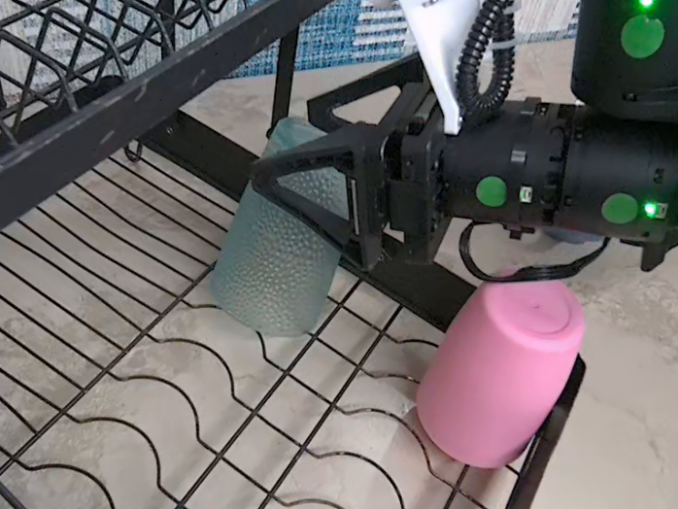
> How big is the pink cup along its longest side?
11.5 cm
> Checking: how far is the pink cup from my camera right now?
35.7 cm
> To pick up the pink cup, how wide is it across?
6.9 cm
